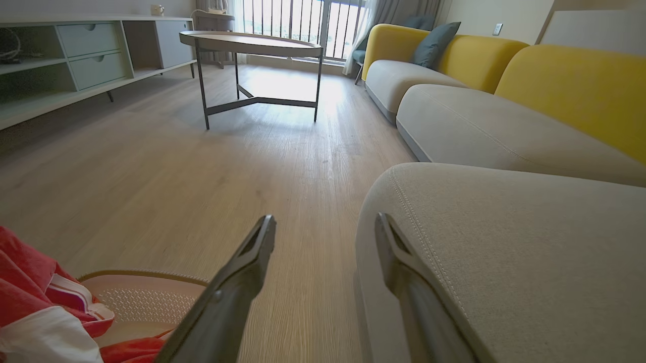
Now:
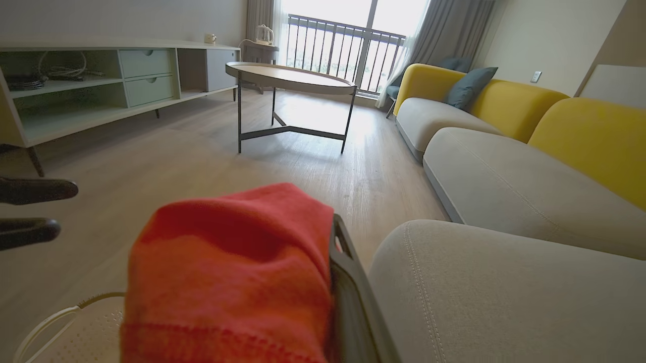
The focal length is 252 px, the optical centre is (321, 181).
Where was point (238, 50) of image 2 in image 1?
[190, 21]
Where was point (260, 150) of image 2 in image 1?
[229, 125]
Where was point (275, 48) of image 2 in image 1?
[231, 17]
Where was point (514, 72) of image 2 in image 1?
[476, 25]
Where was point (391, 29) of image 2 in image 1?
out of view
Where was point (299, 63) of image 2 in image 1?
[258, 32]
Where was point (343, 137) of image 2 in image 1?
[314, 104]
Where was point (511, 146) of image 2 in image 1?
[479, 97]
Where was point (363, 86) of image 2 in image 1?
[328, 53]
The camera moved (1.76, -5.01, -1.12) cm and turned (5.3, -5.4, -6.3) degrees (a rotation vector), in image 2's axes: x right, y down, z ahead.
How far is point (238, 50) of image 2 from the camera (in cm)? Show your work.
In image 1: (190, 21)
Lens distortion: small
Corrected for the turn = (190, 21) rotated by (-5.3, 5.4, 6.3) degrees = (240, 47)
Shift in y = 47 - 50 = -3 px, too small to triangulate
Depth by eye ≈ 238.5 cm
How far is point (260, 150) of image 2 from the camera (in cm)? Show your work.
In image 1: (229, 125)
Lens distortion: small
Corrected for the turn = (229, 125) rotated by (-5.3, 5.4, 6.3) degrees = (261, 142)
Shift in y = 142 - 150 = -8 px, too small to triangulate
Depth by eye ≈ 161.2 cm
